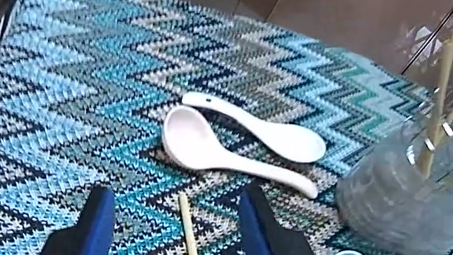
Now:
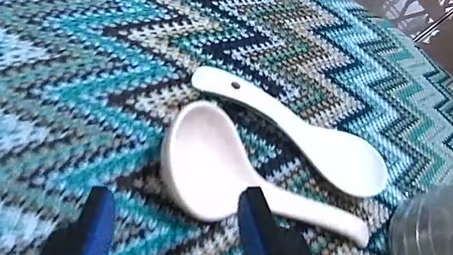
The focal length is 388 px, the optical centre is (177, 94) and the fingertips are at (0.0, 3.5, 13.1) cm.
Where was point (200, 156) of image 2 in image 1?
[185, 135]
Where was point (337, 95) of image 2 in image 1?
[289, 104]
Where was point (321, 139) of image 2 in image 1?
[273, 129]
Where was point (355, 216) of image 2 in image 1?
[305, 177]
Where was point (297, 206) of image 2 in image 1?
[255, 167]
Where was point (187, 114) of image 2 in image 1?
[173, 113]
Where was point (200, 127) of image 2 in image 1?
[182, 120]
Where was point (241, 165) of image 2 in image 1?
[212, 143]
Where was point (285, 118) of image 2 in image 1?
[245, 118]
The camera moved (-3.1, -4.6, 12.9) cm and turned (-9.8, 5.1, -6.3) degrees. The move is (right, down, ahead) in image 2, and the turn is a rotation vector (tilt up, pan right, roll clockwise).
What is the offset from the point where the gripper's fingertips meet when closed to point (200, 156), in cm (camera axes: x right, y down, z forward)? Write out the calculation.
Same point in image 1: (185, 135)
Lens distortion: small
Without the rotation = (185, 135) rotated by (9.8, -5.1, 6.3) degrees = (150, 67)
Shift in y = 67 - 156 = -89 px
Pixels from centre = 67 - 94 = -27 px
Depth = (focal length · move down - pixels from centre · move ahead) / shift = (388 · (-4.6) - (-27) · 12.9) / (-89) = (-1784.8 - (-348.3)) / (-89) = -1436.5 / (-89) = 16.1 cm
Right of the camera = (x - centre x) · depth / focal length = (200 - 177) · 16.1 / 388 = 1.0 cm
Down from the camera = (y - centre y) · depth / focal length = (156 - 94) · 16.1 / 388 = 2.6 cm
From the fingertips = (right, down, depth) - fingertips = (1.0, 2.6, 16.1) - (0.0, 3.5, 13.1) = (1.0, -0.9, 3.0) cm
Between the fingers? no
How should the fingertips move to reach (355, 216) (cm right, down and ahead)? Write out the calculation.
Same point in image 1: (305, 177)
Lens distortion: too large to triangulate
Estimated depth ≈ 19.4 cm
Right of the camera ≈ 10.0 cm
Down from the camera ≈ 6.8 cm
From the fingertips = (right, down, depth) - fingertips = (10.0, 6.8, 19.4) - (0.0, 3.5, 13.1) = (10.0, 3.3, 6.3) cm
Between the fingers? no
